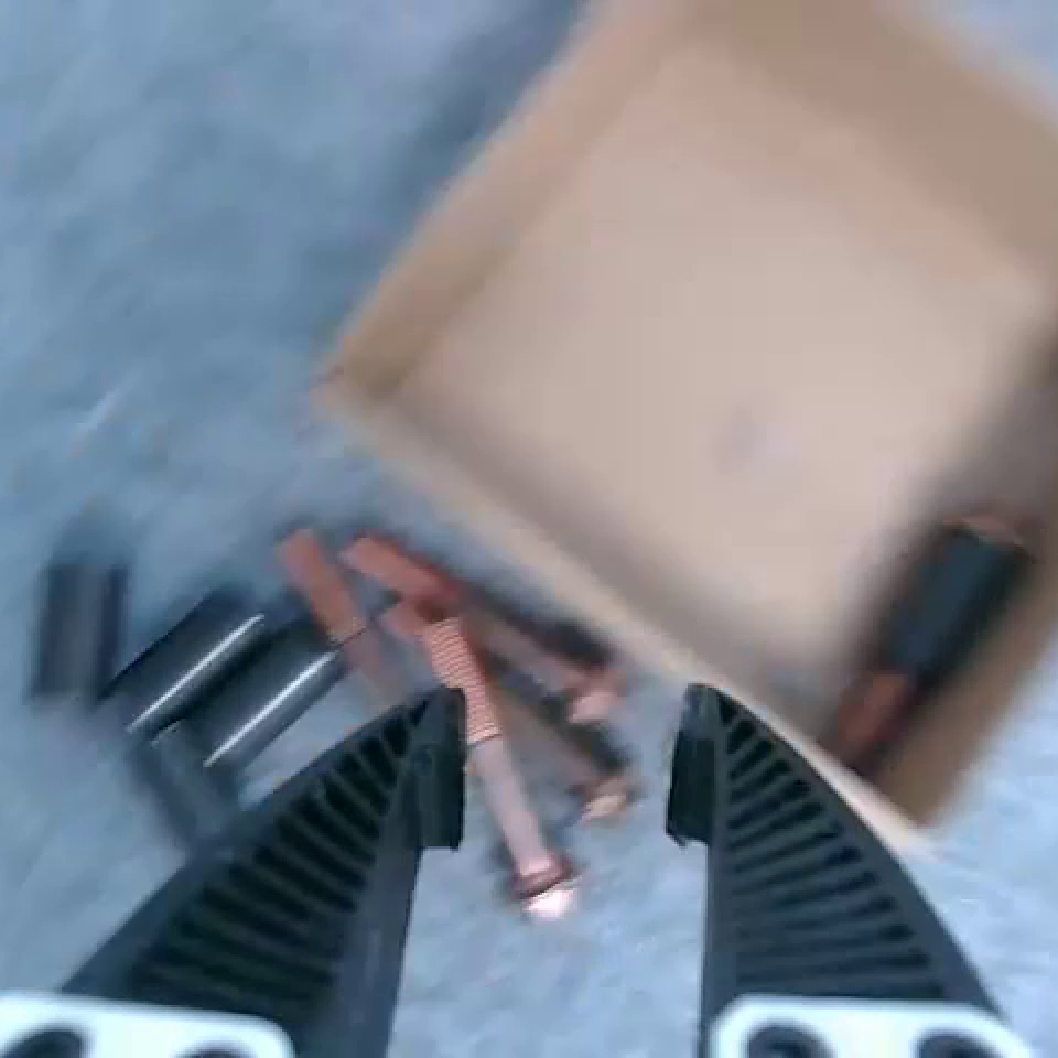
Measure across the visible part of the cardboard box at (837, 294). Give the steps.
Actual span ≈ 14.7 cm
Opposite edges: (602, 625), (995, 74)
Span in the image = √((995 − 602)² + (625 − 74)²) = 677 px
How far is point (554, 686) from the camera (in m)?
0.236
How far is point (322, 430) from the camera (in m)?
0.249
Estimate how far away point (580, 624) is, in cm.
24.6
